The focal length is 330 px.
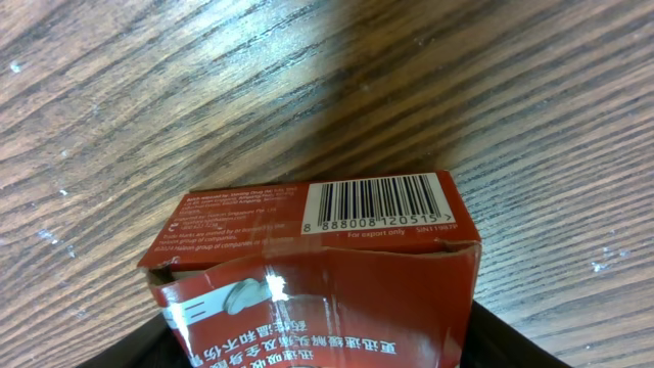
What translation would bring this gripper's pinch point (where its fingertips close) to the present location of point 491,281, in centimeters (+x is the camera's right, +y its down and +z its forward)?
(5.2, -0.4, 0.8)

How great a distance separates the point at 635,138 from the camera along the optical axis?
77 mm

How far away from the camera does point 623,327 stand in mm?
109

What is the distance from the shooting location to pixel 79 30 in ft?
0.239

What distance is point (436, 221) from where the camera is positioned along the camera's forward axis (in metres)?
0.066

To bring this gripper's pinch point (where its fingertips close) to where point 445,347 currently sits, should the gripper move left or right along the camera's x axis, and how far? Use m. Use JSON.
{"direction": "right", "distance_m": 0.025}

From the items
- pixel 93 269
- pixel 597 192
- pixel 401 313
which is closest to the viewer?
pixel 401 313

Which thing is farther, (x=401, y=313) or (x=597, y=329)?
(x=597, y=329)

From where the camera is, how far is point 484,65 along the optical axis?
0.235 feet

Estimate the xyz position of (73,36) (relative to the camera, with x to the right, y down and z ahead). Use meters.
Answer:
(-0.056, -0.033, 0.074)

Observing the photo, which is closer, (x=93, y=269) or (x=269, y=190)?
(x=269, y=190)

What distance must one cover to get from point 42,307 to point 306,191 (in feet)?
0.379

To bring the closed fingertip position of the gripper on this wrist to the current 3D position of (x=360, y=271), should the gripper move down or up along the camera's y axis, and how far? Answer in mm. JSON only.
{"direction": "up", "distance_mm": 18}

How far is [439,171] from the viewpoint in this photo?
0.082m

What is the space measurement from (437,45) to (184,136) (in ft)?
0.209

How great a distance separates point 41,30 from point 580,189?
135mm

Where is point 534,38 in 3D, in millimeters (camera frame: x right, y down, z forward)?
(44, -30, 68)

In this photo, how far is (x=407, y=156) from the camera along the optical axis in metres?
0.083

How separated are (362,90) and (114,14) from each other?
0.056 metres

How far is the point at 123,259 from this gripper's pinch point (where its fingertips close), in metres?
0.067

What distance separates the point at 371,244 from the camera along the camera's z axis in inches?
2.44

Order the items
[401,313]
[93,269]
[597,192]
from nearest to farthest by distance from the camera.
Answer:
[401,313] < [597,192] < [93,269]

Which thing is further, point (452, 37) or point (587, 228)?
point (587, 228)

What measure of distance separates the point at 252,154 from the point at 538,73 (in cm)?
6.8

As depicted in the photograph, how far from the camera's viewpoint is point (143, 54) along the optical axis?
0.245ft

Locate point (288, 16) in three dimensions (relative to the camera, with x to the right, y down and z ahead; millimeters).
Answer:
(-7, -35, 69)

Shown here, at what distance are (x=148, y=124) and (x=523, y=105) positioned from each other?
0.296 ft
